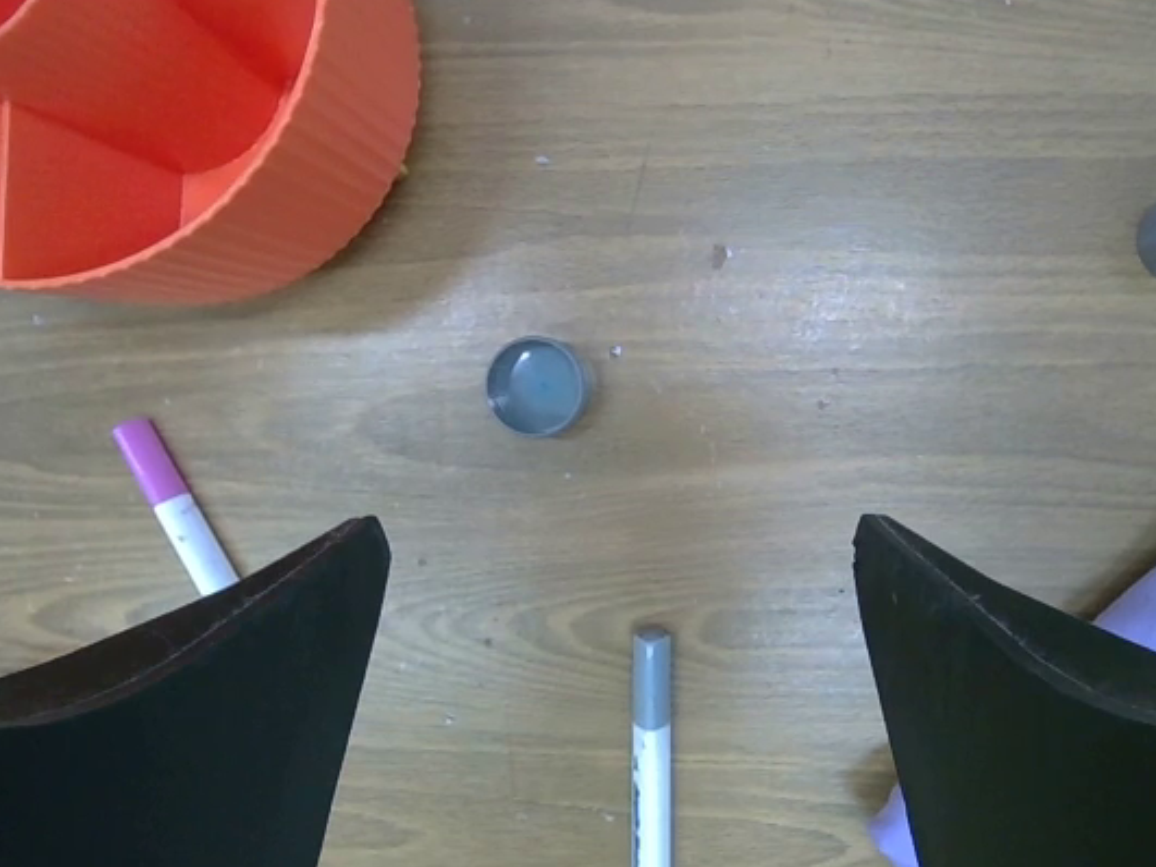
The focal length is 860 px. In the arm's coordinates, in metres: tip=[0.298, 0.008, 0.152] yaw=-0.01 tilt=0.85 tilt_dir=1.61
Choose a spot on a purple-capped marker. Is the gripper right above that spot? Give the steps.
Purple-capped marker: pixel (149, 458)
Spot straight below the gripper: (658, 474)
Gap right in the image ≈ -0.173 m
Gap up in the image ≈ 0.007 m
Image right, in the arm's axes = (cos(yaw), sin(yaw)) = (cos(-0.01), sin(-0.01)) = (1.000, -0.010)
Image up, in the arm's axes = (-sin(yaw), cos(yaw)) = (0.010, 1.000)
Move = gap right × image right + gap up × image up = -0.173 × (1.000, -0.010) + 0.007 × (0.010, 1.000) = (-0.173, 0.009) m
New position = tip + move = (0.298, 0.008) + (-0.173, 0.009) = (0.125, 0.017) m
Distance to move = √((-0.173)² + 0.009²) = 0.173 m
Lined up (within 0.02 m)? 0.173 ≥ 0.02, so no
